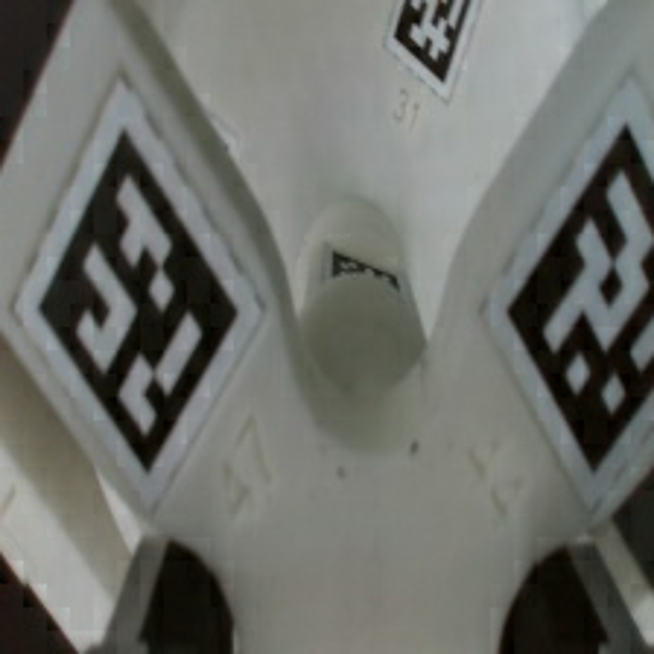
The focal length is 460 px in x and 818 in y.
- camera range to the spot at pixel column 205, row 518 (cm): 6.9
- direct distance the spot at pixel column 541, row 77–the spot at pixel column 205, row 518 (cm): 14.3
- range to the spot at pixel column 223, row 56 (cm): 15.8
